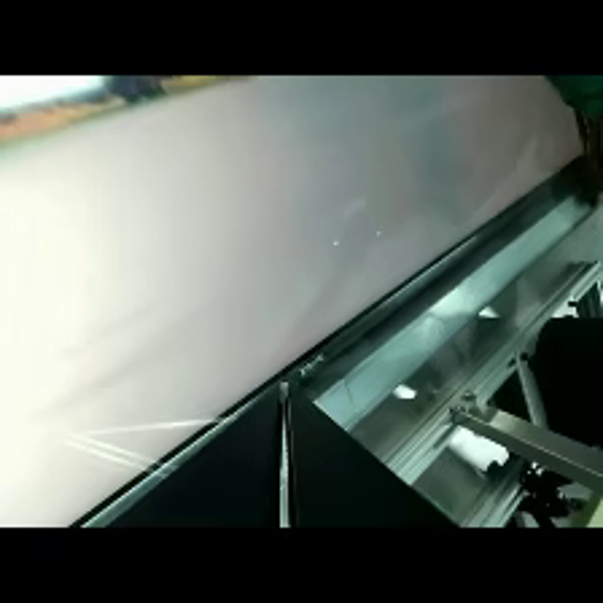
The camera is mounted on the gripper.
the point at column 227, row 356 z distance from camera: 439 mm
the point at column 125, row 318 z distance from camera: 386 mm
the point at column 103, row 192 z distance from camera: 374 mm
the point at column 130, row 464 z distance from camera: 392 mm
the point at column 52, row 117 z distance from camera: 352 mm
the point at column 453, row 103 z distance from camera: 615 mm
